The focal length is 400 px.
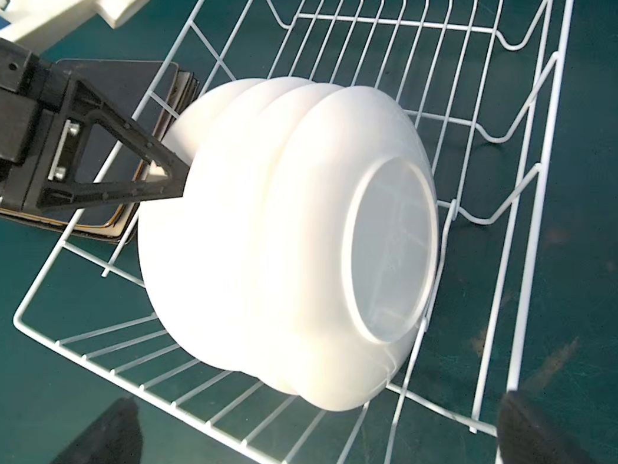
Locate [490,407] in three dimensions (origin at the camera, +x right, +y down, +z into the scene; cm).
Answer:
(13.6, 12.0, 30.9)

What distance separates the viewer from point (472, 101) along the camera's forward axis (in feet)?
1.273

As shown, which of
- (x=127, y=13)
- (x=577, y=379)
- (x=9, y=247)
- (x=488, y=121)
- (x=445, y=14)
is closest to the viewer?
(x=127, y=13)

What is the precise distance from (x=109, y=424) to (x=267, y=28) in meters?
0.496

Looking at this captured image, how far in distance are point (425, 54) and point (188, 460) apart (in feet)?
1.411

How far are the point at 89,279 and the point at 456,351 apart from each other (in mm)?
375

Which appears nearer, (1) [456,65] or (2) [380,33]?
(1) [456,65]

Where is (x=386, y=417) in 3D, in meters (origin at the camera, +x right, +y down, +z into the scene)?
(0.061, 0.133, 0.324)

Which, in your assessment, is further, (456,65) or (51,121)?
(456,65)

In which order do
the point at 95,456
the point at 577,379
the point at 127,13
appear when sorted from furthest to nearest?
1. the point at 577,379
2. the point at 127,13
3. the point at 95,456

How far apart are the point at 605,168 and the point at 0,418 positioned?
61.1 cm

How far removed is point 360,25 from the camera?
45.5 centimetres

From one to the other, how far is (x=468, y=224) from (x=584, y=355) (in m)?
0.122

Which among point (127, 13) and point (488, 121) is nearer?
point (127, 13)

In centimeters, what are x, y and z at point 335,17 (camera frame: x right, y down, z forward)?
(3.2, -24.3, 46.0)

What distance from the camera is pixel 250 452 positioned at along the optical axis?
0.233 meters

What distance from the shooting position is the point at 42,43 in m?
0.211

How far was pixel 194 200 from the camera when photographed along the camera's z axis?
219mm

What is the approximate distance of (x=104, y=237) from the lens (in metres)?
0.423

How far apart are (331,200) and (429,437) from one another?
0.198 m

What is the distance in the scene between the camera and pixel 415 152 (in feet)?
0.934

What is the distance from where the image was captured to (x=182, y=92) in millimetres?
459

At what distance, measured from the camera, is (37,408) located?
0.401 m
